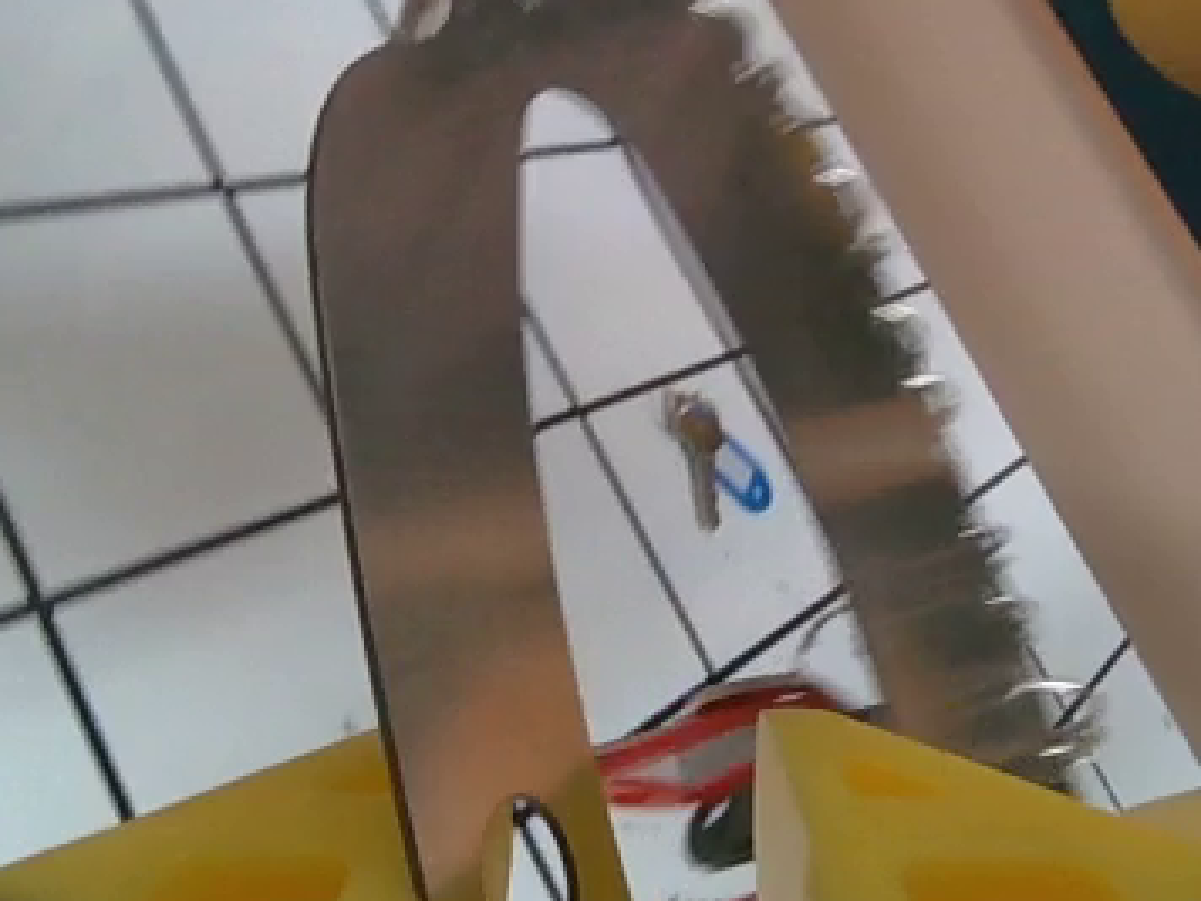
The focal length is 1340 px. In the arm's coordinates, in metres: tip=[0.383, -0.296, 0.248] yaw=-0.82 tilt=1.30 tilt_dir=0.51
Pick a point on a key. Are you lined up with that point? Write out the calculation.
Key: at (703, 450)
Spot straight below the gripper: below the image
Gap right in the image ≈ 0.226 m
Gap up in the image ≈ 0.251 m
Image right, in the arm's axes = (cos(yaw), sin(yaw)) = (cos(-0.82), sin(-0.82)) = (0.682, -0.731)
Image up, in the arm's axes = (-sin(yaw), cos(yaw)) = (0.731, 0.682)
Move = gap right · image right + gap up · image up = 0.226 · (0.682, -0.731) + 0.251 · (0.731, 0.682) = (0.338, 0.006) m
Target = tip + move = (0.383, -0.296) + (0.338, 0.006) = (0.721, -0.290) m
Distance to move = √(0.338² + 0.006²) = 0.338 m
Lined up (within 0.02 m)? 0.338 ≥ 0.02, so no
